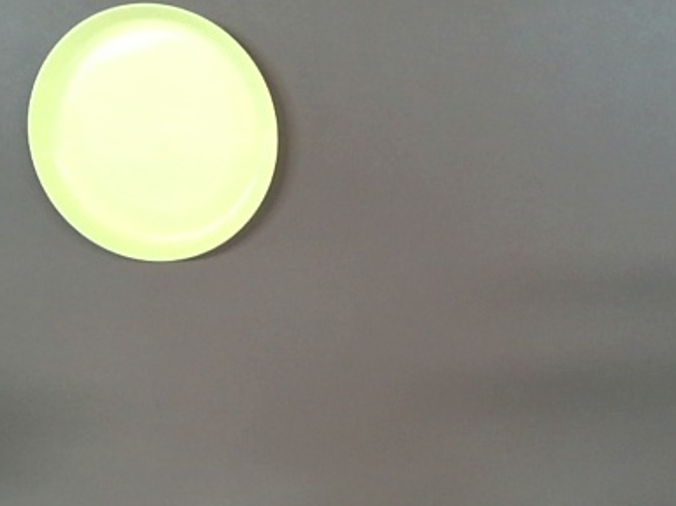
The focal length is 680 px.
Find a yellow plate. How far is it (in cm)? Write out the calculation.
Position in the image: (153, 132)
Endpoints: (152, 4), (152, 260)
Size in the image = 260 - 4 = 256 px
Physical size ~ 18.6 cm
Depth = focal length * physical size / size in the image = 680 * 18.6 / 256 = 49.4 cm
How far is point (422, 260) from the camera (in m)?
0.536
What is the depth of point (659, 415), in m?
0.565
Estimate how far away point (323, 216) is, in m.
0.529
